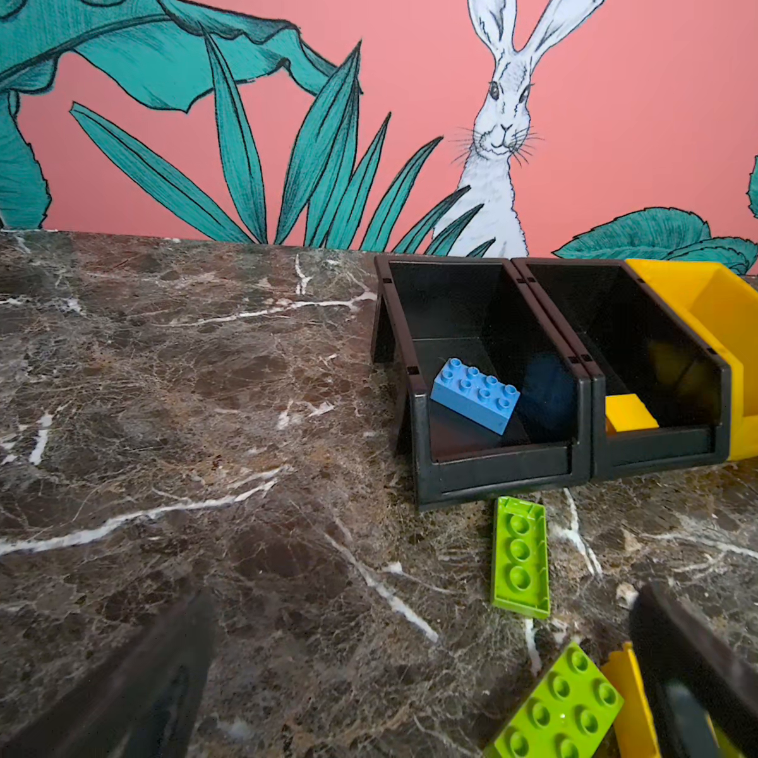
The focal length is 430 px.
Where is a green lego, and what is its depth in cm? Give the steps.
Pixel: (520, 525)
Edge pixels: (521, 499), (521, 613)
Size in the image = 613 - 499 = 114 px
Physical size ≈ 6.6 cm
Distance from the camera = focal length · physical size / size in the image = 430 · 6.6 / 114 = 24.9 cm
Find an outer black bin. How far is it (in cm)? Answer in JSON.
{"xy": [457, 309], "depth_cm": 38.6}
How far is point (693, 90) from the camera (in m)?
0.483
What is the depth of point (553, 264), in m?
0.379
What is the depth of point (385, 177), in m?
0.488
